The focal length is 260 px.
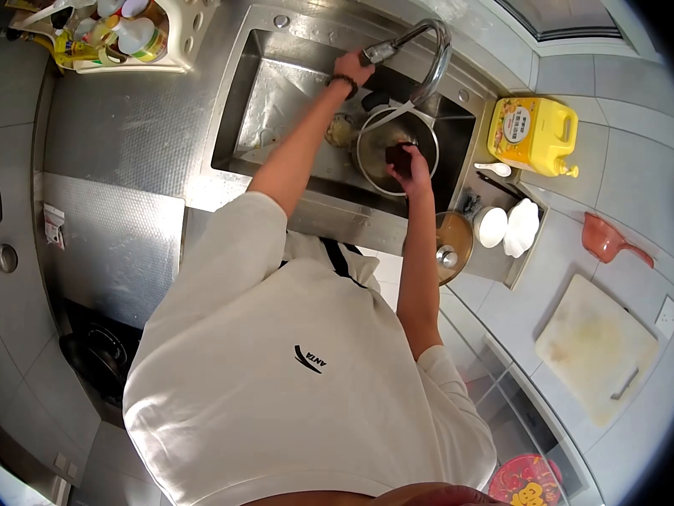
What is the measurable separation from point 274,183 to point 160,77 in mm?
438

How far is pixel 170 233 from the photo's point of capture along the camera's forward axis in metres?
0.559

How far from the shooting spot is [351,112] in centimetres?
72.7

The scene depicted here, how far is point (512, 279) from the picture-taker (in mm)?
832

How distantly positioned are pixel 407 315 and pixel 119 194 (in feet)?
2.388

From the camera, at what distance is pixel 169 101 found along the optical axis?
423 mm

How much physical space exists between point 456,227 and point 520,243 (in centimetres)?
30.4

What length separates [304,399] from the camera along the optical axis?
0.648 ft

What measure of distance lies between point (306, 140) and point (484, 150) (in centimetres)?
56.7

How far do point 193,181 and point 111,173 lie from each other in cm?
24.8

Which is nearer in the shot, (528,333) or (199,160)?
(199,160)

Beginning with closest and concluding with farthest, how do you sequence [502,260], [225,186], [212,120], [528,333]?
[212,120]
[225,186]
[528,333]
[502,260]

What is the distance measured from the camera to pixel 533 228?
2.395 ft

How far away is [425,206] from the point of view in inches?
19.59

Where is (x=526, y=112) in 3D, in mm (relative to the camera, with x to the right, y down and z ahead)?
(492, -345, 454)

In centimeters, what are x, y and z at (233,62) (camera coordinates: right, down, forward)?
(-22.0, -42.8, 43.0)

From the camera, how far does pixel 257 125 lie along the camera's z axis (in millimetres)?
661

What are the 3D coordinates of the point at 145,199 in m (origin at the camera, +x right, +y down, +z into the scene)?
(-0.473, -0.133, 0.506)

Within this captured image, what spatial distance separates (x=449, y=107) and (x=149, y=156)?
2.729ft

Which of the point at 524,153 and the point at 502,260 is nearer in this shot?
the point at 524,153

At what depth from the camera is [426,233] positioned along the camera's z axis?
1.590ft

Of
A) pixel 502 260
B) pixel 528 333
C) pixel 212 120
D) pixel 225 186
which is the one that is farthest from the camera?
pixel 502 260

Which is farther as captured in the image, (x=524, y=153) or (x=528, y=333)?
(x=528, y=333)
